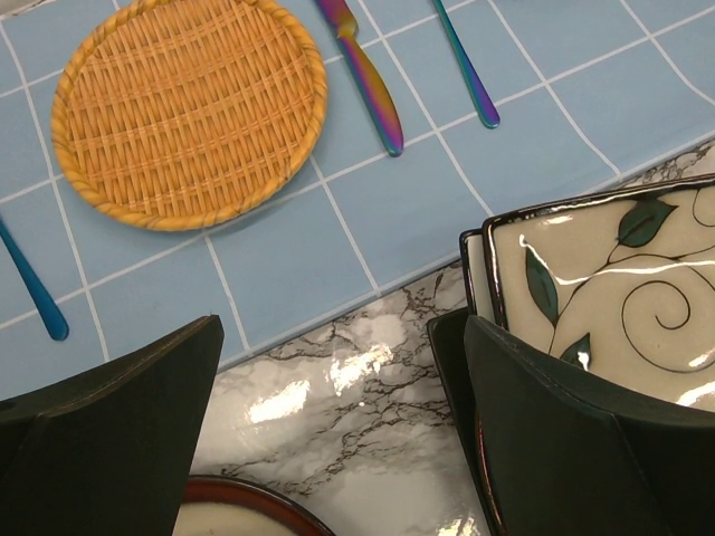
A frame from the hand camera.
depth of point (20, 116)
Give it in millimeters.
around 306 millimeters
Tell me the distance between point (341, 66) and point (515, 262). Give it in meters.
around 0.191 meters
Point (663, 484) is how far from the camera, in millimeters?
around 54 millimeters
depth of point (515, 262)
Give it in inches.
around 8.0 inches
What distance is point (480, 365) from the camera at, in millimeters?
around 132 millimeters
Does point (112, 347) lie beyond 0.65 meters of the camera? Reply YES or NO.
NO
